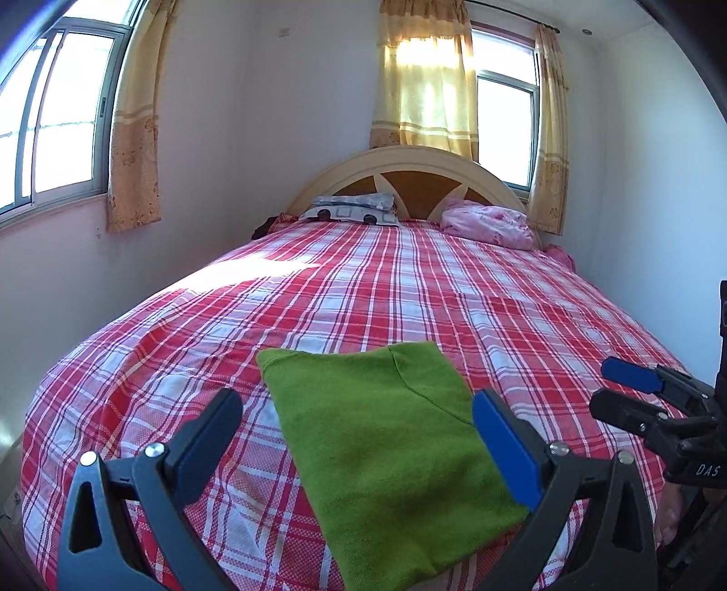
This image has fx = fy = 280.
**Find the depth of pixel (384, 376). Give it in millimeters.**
314

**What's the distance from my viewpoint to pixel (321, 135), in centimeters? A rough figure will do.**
171

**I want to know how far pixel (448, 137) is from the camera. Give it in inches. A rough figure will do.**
62

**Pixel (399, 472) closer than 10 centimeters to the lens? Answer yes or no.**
no

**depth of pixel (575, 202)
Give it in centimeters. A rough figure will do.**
158

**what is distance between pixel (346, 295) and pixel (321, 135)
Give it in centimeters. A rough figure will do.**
166

